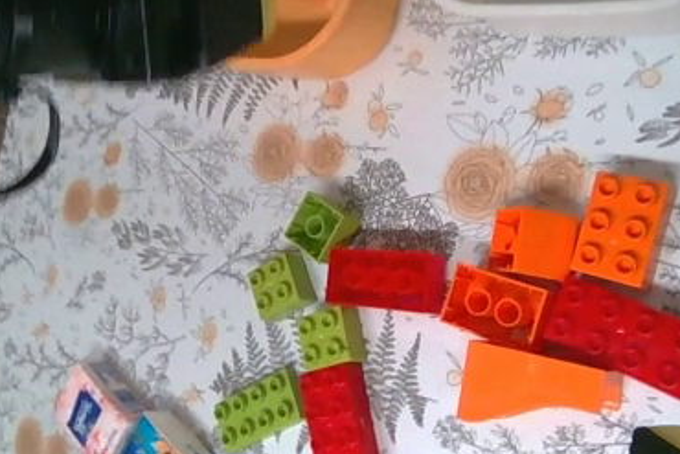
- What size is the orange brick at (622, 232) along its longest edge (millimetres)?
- around 46 mm
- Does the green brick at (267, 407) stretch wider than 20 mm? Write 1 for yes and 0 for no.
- 1
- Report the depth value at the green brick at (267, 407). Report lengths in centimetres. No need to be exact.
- The green brick at (267, 407) sits about 43 cm away.
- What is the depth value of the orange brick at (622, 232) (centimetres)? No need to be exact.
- Roughly 32 cm from the viewpoint.
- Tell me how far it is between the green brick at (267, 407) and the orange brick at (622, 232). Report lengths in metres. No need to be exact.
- Roughly 0.23 m.
